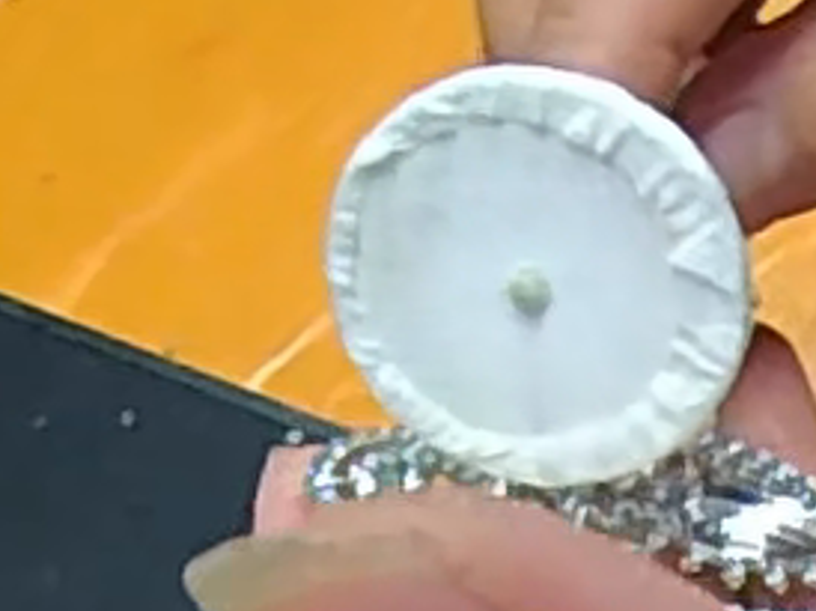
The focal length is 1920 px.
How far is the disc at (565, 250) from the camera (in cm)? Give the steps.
Endpoints: (325, 275), (751, 275)
True size: about 3.4 cm
Size in pixels = 751 - 325 = 426 px
Depth = focal length * true size / size in pixels = 1920 * 3.4 / 426 = 15.3 cm
